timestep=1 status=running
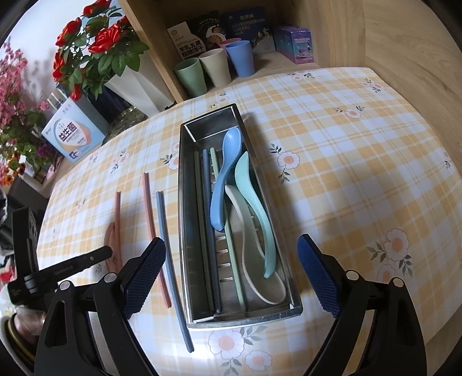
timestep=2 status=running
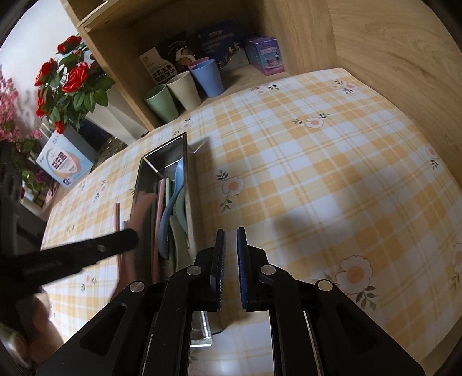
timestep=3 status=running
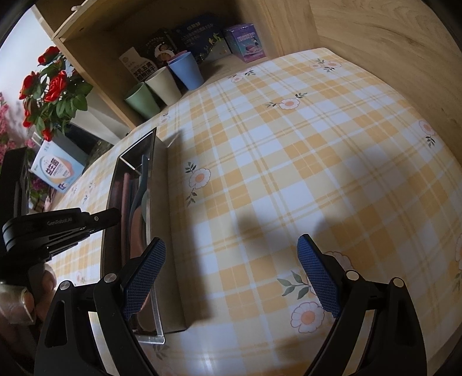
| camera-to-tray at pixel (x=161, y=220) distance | 18.8 centimetres |
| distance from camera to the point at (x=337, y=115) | 19.3 centimetres |
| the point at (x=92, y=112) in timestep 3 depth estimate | 35.2 centimetres |
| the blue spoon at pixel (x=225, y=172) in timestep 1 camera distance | 22.4 centimetres |
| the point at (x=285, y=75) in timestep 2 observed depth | 43.7 centimetres |
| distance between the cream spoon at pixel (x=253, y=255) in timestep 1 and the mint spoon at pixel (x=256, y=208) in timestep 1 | 4.9 centimetres |
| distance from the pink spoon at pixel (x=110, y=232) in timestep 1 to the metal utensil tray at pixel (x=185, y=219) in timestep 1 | 18.3 centimetres |
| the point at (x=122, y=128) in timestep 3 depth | 45.1 centimetres |
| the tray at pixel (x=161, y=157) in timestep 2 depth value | 30.2 centimetres |
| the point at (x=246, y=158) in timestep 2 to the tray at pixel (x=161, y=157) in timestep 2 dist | 14.9 centimetres |
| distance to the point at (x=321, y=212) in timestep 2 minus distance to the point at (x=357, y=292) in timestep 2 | 5.9 centimetres |
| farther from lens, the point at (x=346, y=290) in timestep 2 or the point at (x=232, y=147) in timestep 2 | the point at (x=232, y=147) in timestep 2 |
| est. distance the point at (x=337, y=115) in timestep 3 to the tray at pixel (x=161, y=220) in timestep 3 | 25.0 centimetres |
